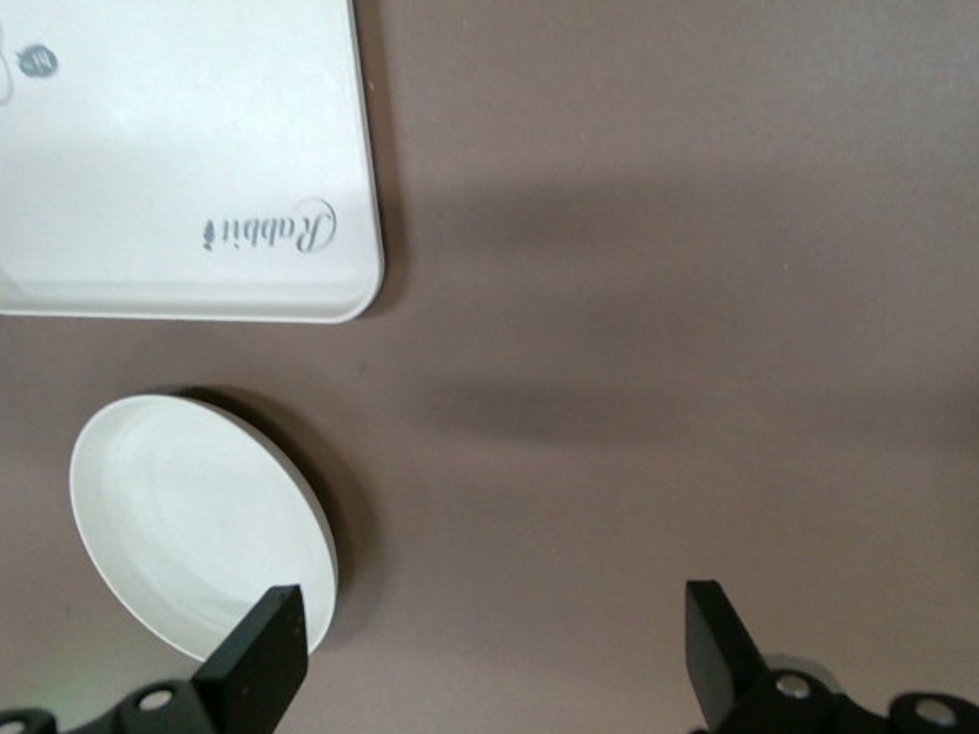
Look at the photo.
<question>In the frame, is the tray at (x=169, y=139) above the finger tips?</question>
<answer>Yep.</answer>
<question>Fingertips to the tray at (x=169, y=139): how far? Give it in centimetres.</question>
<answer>Around 31.0 centimetres, I'd say.</answer>
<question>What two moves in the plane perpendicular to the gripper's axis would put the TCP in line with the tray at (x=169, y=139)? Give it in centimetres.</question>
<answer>Shift 18.3 centimetres to the left and 15.4 centimetres up.</answer>
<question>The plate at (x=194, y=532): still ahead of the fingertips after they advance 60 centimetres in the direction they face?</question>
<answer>nope</answer>
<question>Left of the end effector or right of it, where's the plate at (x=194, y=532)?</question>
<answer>Left!</answer>
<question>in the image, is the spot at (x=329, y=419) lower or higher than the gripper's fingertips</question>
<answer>In the image, the spot at (x=329, y=419) appears higher than the gripper's fingertips.</answer>
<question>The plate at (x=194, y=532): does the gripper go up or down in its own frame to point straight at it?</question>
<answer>You'd move down.</answer>
